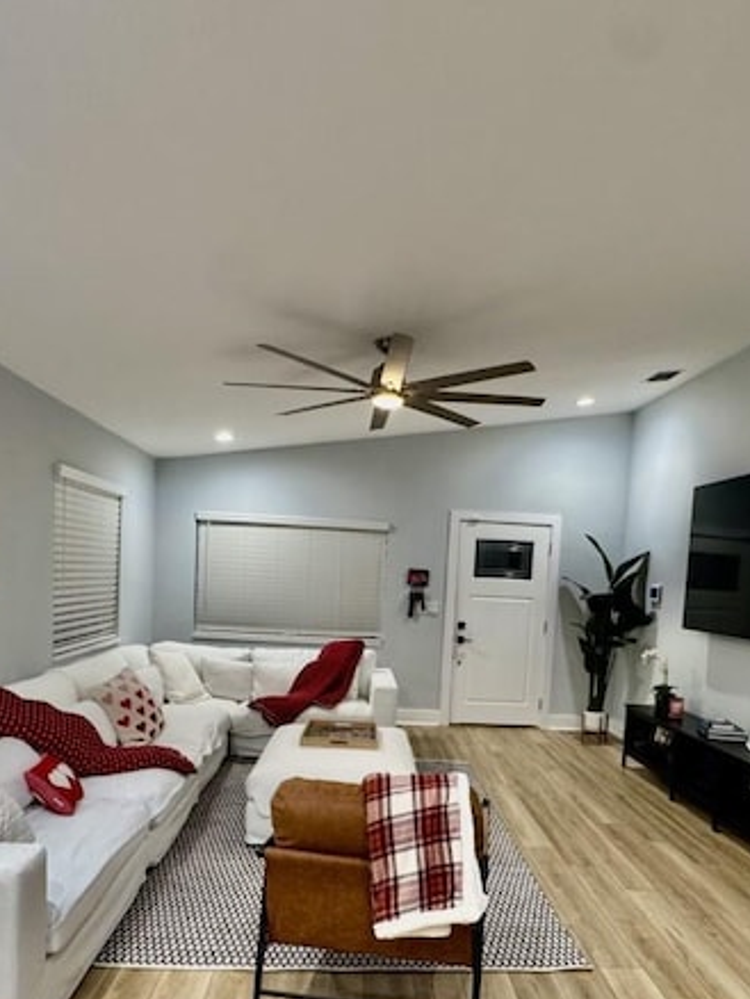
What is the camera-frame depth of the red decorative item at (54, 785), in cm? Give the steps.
Edge pixels: (30, 767), (78, 807)
True size across the view ≈ 26.0 cm
Size in pixels = sqrt((78 - 30)^2 + (807 - 767)^2) = 62 px
Focal length ≈ 650 px
Distance from the camera = focal length * true size / size in pixels = 650 * 26.0 / 62 = 272.6 cm
